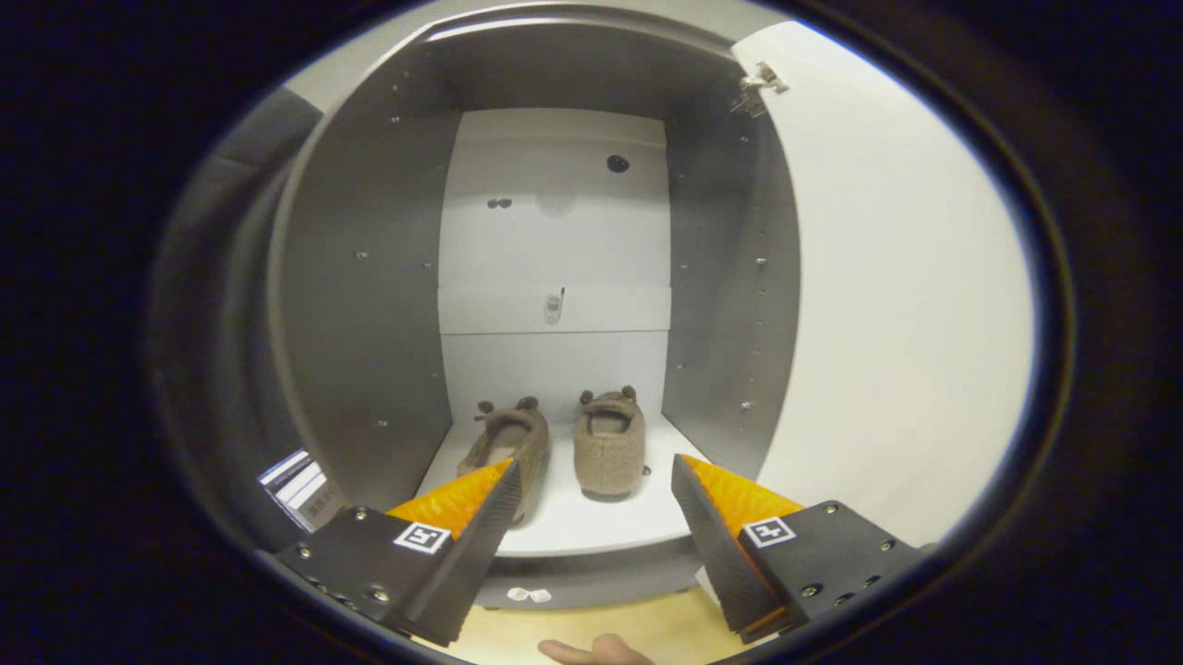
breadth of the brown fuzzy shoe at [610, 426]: 6.6 cm.
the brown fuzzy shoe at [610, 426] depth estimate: 34.3 cm.
